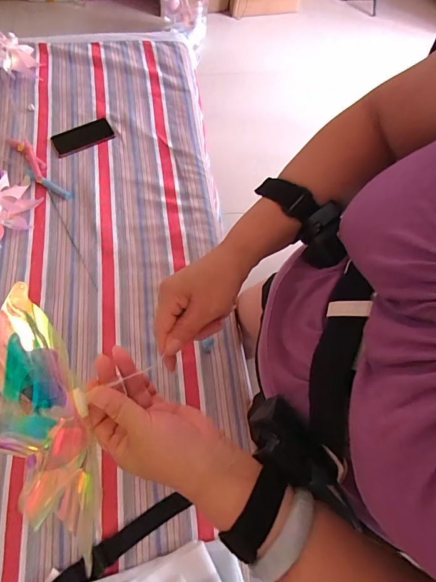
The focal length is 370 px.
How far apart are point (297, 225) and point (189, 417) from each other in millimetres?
202

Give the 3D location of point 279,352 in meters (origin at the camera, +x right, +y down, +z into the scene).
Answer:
(0.051, 0.051, 0.353)

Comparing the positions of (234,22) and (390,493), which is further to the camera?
(234,22)

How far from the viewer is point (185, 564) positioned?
66.0 cm

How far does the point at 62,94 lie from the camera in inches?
36.93

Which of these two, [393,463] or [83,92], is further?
[83,92]

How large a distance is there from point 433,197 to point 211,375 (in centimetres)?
60.4

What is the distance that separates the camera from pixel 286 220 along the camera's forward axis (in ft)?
1.179

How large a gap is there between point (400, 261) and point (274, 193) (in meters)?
0.155

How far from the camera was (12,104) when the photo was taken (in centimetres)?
91.9

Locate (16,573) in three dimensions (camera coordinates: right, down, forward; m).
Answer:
(-0.333, 0.452, 0.611)

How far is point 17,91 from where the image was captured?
934 mm

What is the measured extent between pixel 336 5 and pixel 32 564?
7.871 feet

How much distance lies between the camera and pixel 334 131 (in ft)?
1.130

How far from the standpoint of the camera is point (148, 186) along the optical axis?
35.93 inches

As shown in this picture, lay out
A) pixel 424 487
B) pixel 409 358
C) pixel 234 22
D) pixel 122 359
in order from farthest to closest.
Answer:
1. pixel 234 22
2. pixel 122 359
3. pixel 409 358
4. pixel 424 487

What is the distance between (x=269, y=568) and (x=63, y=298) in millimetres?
683

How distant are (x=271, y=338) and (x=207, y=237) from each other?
55.0 centimetres

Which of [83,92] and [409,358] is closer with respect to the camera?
[409,358]

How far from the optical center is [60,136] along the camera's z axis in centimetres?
91.2

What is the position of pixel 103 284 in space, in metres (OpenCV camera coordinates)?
(-0.261, -0.021, 0.800)

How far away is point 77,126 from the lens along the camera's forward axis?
93.6 cm

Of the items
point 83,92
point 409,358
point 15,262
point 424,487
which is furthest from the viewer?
point 83,92
